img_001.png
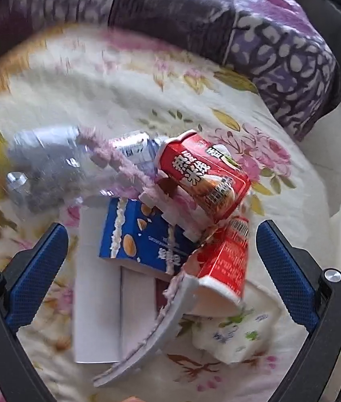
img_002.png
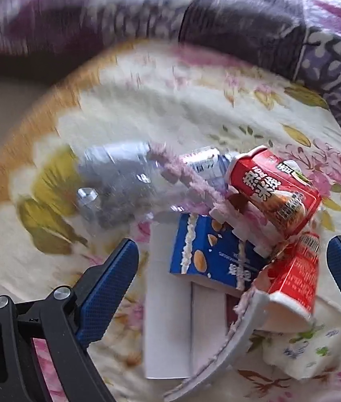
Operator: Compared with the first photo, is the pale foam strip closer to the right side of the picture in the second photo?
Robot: yes
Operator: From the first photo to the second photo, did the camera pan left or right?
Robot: left
